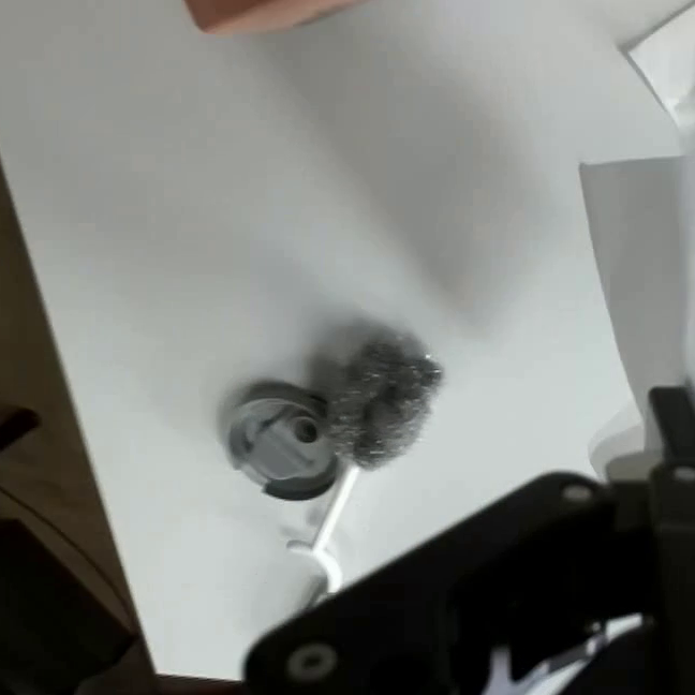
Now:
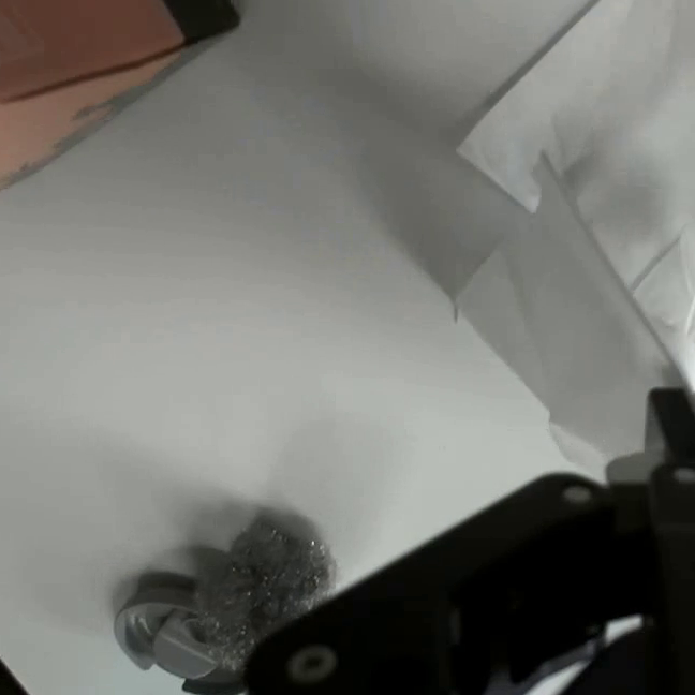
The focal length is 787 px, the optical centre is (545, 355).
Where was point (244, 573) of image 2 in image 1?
[356, 387]
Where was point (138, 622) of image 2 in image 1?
[246, 421]
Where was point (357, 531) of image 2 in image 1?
[460, 359]
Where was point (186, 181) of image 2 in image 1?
[416, 50]
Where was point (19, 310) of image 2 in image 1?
[243, 134]
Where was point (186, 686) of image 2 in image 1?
[271, 491]
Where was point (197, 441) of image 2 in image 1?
[352, 264]
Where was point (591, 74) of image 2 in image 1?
out of view
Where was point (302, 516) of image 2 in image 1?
[418, 341]
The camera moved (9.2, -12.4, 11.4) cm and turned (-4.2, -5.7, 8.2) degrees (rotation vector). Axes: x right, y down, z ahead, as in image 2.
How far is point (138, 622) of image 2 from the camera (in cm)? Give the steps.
Match in image 1: (246, 421)
Lens distortion: small
Corrected for the turn = (246, 421) rotated by (4.2, 5.7, -8.2) degrees = (341, 397)
Shift in y = 397 - 622 = -225 px
Pixels from centre = 397 - 355 = 42 px
Depth = (focal length * move down - pixels from centre * move ahead) / shift = (787 * (-12.4) - 42 * 11.4) / (-225) = (-9758.8 - 478.8) / (-225) = -10237.6 / (-225) = 45.5 cm
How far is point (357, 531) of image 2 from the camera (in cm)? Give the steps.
Match in image 1: (460, 359)
Lens distortion: small
Corrected for the turn = (460, 359) rotated by (4.2, 5.7, -8.2) degrees = (536, 308)
Shift in y = 308 - 531 = -223 px
Pixels from centre = 308 - 355 = -47 px
Depth = (focal length * move down - pixels from centre * move ahead) / shift = (787 * (-12.4) - (-47) * 11.4) / (-223) = (-9758.8 - (-535.8)) / (-223) = -9223 / (-223) = 41.4 cm
